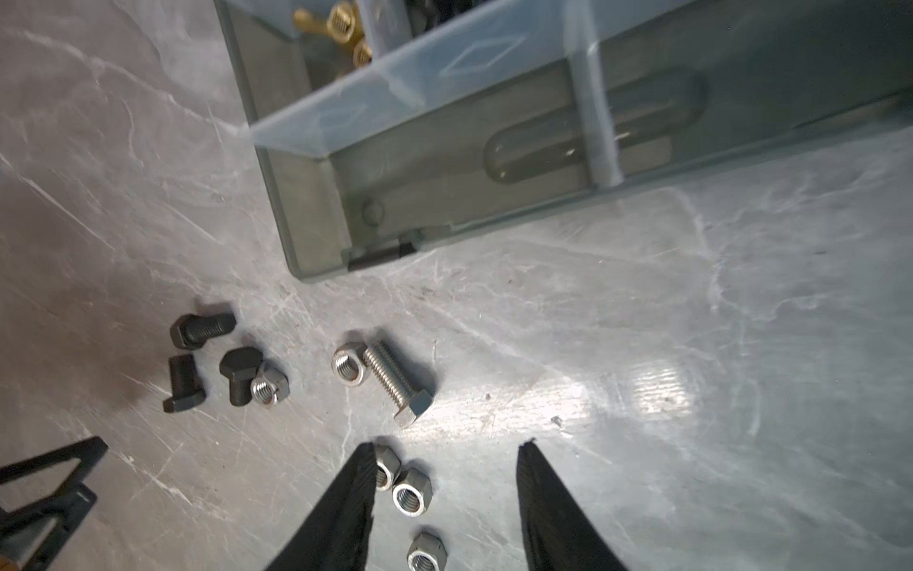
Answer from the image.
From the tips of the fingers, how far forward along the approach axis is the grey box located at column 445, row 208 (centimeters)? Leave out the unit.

11.5

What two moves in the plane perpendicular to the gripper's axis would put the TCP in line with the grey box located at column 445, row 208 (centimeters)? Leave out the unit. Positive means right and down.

(-0.3, -4.1)

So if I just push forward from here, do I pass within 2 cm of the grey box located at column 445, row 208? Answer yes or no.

no

